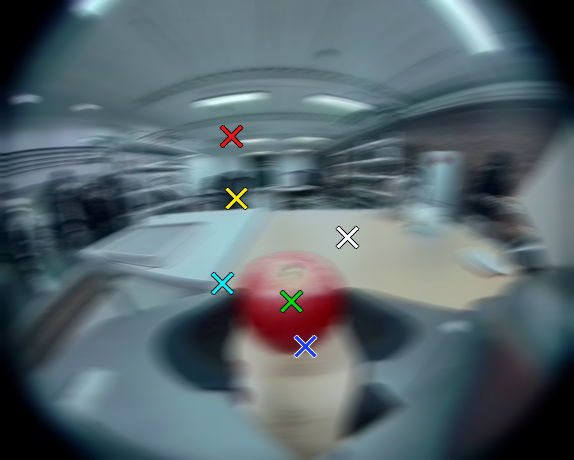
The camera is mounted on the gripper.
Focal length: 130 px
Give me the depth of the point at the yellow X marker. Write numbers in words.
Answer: Seven feet
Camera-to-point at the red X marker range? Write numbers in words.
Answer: Fourteen feet
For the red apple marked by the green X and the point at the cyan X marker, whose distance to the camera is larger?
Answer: The point at the cyan X marker
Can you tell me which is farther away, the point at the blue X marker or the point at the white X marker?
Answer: The point at the white X marker
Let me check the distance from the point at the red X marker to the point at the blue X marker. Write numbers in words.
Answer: Nineteen feet
